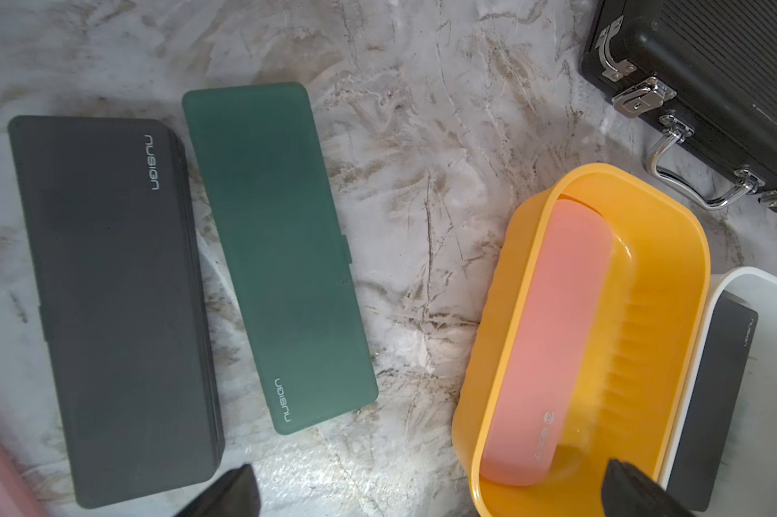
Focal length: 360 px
<question>To align with the stationary gripper, must the green case located at [279, 259] move right?
(1) Yes
(2) No</question>
<answer>1</answer>
<question>right or left: where does the black case located at [114, 308] have to go to get to the green case located at [279, 259]?
(1) right
(2) left</question>
<answer>1</answer>
<question>After a forward step of 0.06 m, would the gripper's fingertips sit short of the black case located at [114, 308]?
(1) No
(2) Yes</question>
<answer>2</answer>
